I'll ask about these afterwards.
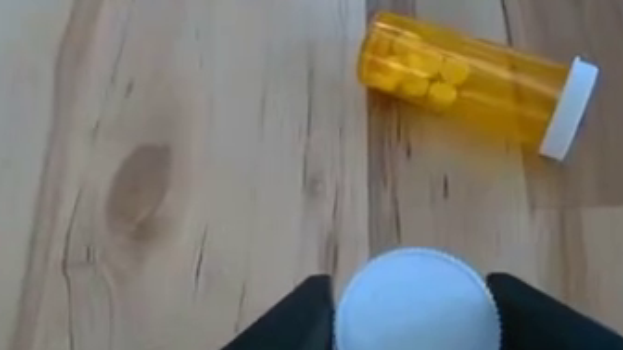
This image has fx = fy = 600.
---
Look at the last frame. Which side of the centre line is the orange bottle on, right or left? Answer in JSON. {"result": "right"}
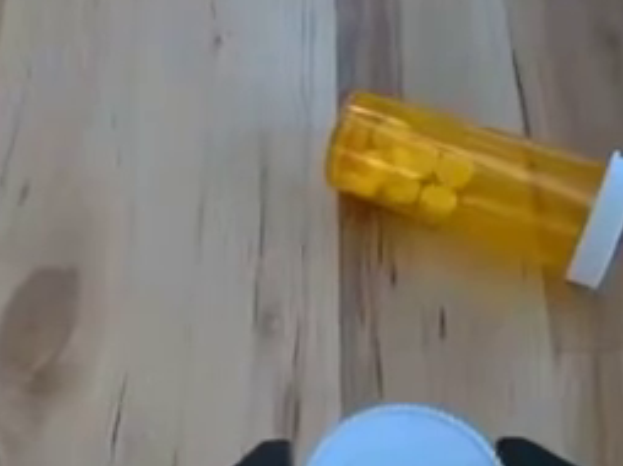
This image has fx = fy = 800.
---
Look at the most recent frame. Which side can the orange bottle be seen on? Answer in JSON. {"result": "right"}
